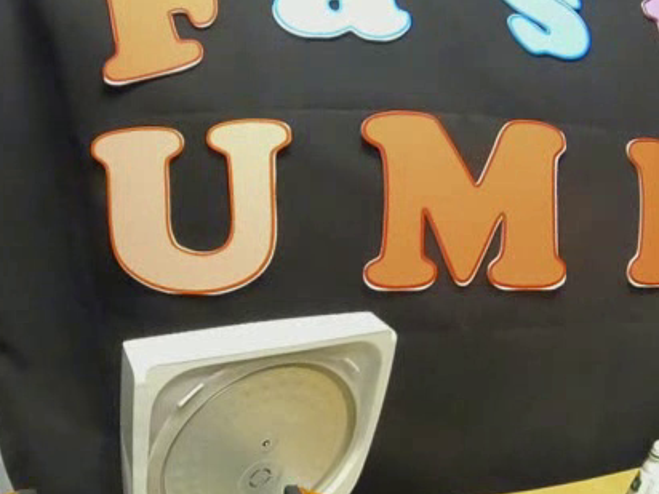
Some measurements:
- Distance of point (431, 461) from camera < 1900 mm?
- yes
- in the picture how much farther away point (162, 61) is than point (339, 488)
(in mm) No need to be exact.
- ~319 mm
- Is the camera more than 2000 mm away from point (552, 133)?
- no
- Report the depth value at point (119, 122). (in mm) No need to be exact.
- ~770 mm
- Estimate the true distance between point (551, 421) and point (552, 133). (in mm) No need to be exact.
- ~558 mm
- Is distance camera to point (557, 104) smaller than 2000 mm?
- yes
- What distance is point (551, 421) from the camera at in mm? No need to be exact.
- ~840 mm
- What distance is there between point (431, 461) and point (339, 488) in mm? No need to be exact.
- ~451 mm
